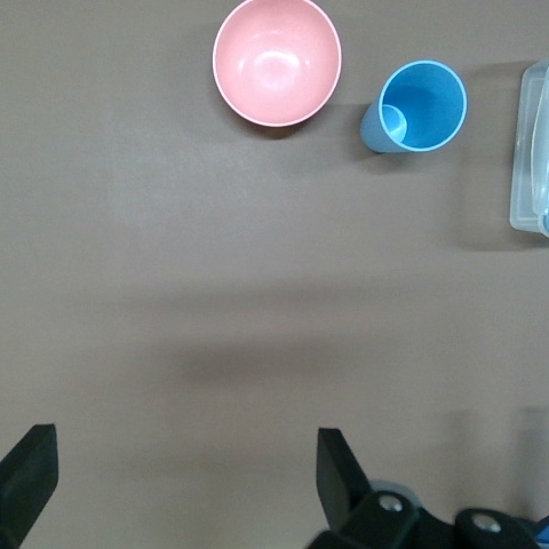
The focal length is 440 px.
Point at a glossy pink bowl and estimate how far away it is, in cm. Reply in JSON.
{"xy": [277, 60], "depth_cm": 49.7}
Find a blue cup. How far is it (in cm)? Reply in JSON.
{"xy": [414, 109], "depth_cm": 48.8}
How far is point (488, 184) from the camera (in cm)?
52.7
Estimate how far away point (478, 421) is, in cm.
56.5
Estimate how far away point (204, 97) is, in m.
0.519
